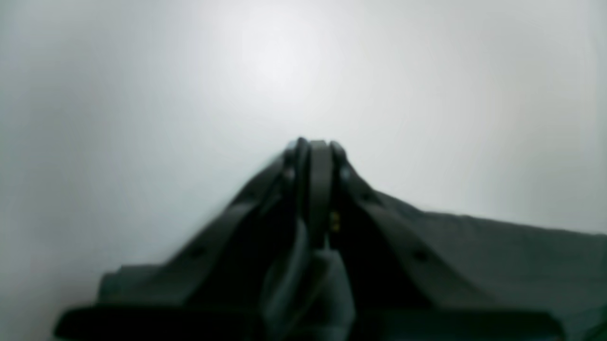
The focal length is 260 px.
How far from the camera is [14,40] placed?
0.286 ft

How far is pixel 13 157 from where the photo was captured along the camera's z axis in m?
0.088
